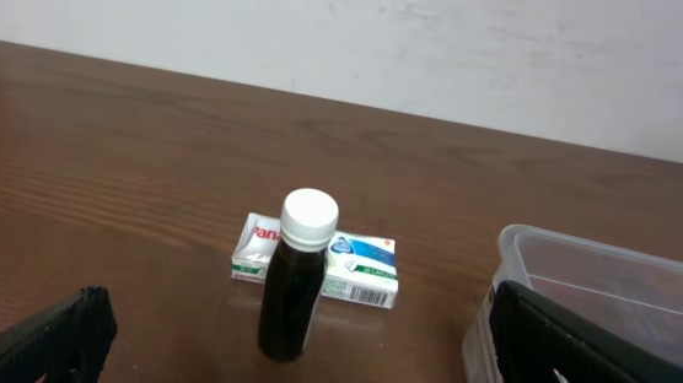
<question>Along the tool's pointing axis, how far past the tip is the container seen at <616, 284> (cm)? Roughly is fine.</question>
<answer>12</answer>
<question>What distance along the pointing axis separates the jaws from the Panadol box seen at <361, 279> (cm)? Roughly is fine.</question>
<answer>15</answer>
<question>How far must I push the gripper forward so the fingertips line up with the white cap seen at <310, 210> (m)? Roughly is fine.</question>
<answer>0.11</answer>
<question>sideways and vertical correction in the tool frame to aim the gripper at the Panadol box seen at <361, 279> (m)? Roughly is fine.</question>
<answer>right by 0.05, down by 0.12</answer>
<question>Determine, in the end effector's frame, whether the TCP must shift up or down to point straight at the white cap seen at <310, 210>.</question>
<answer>down</answer>
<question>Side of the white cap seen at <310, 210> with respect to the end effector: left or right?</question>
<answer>right</answer>
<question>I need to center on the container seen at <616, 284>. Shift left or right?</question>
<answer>right</answer>
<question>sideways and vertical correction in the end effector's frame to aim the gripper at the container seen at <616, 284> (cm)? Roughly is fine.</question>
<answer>right by 20, down by 10</answer>
